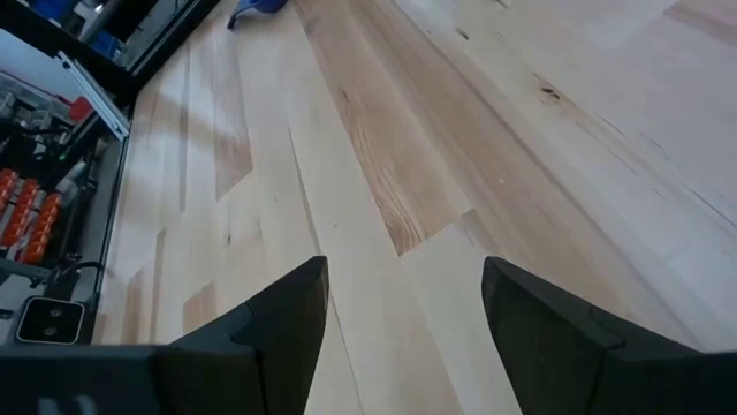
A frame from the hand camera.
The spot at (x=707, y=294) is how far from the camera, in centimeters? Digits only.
11.6
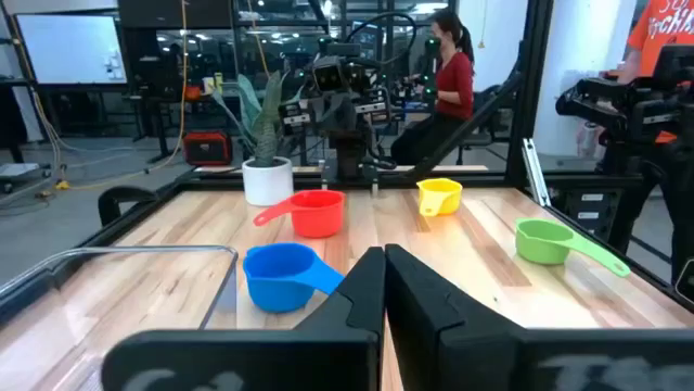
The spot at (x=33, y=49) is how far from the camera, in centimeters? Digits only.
296.5
